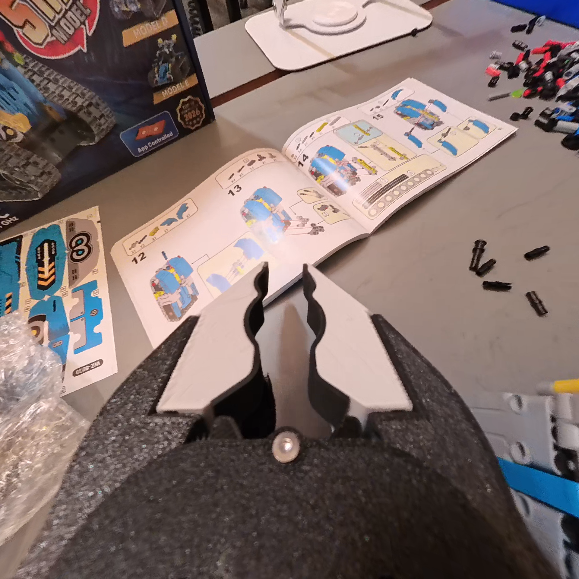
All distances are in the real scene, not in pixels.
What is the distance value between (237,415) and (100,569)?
1.44 inches

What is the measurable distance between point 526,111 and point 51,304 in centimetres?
45.7

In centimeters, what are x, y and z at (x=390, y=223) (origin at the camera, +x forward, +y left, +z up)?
(20.1, -8.4, 5.4)

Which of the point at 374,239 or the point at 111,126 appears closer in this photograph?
the point at 374,239

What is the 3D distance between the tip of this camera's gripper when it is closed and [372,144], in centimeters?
15.7

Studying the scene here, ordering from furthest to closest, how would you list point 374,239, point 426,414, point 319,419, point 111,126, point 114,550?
point 111,126 → point 374,239 → point 319,419 → point 426,414 → point 114,550

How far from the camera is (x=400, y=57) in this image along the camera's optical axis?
0.297m

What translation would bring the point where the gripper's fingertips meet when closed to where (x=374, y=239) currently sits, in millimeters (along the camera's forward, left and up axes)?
(44, -68, 26)

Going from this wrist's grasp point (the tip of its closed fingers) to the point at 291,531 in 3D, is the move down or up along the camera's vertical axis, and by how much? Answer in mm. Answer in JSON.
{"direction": "down", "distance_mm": 55}

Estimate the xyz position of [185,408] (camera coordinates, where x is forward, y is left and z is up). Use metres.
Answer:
(0.063, 0.027, -0.031)

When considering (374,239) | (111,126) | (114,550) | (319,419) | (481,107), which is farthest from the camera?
(481,107)

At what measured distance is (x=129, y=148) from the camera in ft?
0.797

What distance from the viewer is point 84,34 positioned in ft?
0.564

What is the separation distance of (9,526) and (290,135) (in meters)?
0.321

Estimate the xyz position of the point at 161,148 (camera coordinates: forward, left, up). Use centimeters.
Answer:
(26.2, 13.8, 15.2)

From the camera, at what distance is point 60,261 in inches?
8.33

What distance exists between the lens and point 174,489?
4.5 centimetres

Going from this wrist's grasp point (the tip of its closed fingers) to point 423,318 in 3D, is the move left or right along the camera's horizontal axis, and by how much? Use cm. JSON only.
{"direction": "right", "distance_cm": 9.2}

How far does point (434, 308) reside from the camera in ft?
0.555

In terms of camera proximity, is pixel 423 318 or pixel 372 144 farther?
pixel 372 144

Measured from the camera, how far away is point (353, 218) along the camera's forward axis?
20.1 cm

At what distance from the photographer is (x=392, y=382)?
0.069m

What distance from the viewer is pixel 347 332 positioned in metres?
0.086

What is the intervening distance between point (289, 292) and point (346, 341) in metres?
0.104

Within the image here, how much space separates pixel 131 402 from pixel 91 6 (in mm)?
261

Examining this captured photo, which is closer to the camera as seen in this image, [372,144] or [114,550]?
[114,550]

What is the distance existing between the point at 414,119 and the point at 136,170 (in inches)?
11.38
